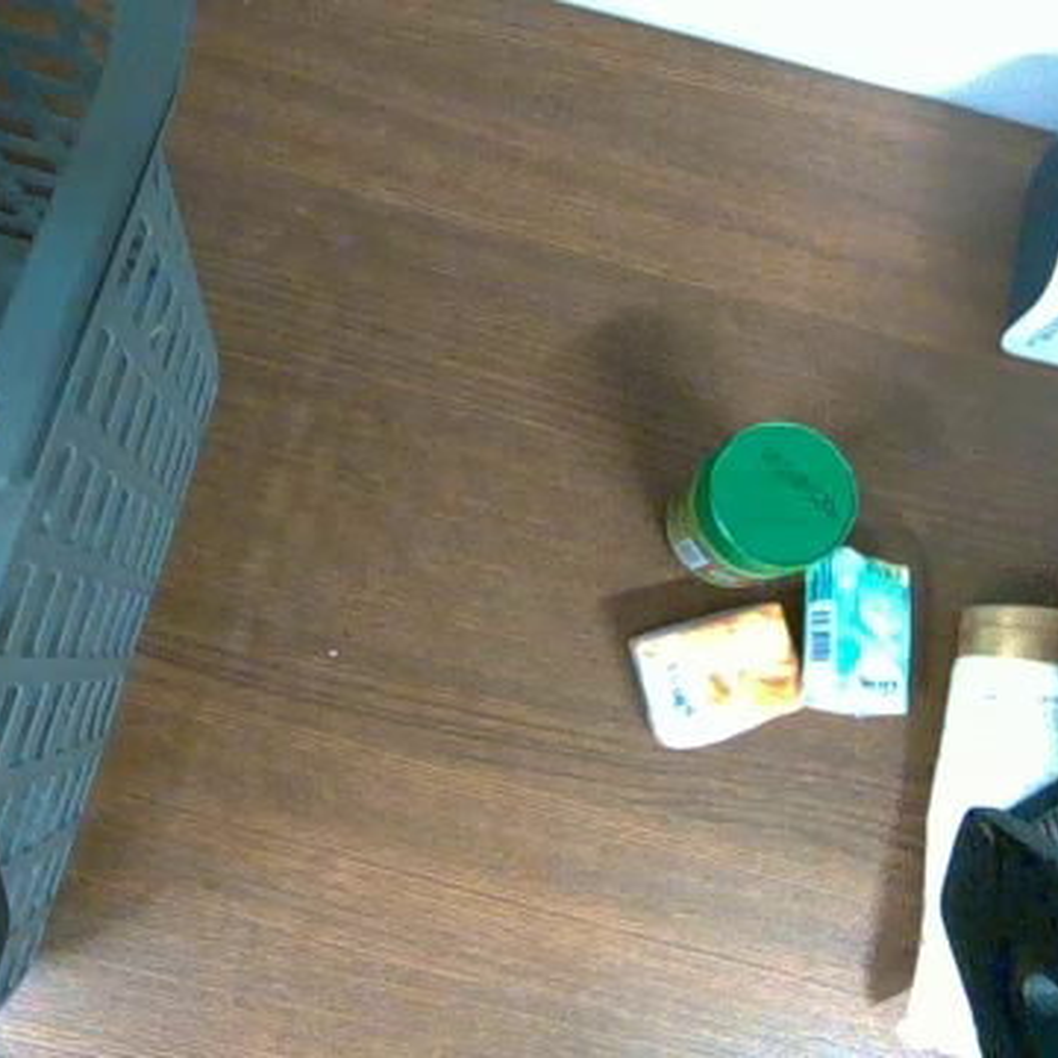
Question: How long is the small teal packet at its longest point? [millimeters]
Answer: ~78 millimeters.

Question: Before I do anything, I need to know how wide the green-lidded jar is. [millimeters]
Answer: ~63 millimeters.

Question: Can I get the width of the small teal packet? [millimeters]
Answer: ~50 millimeters.

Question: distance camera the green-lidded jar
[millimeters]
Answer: ~420 millimeters.

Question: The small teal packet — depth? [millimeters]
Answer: ~454 millimeters.

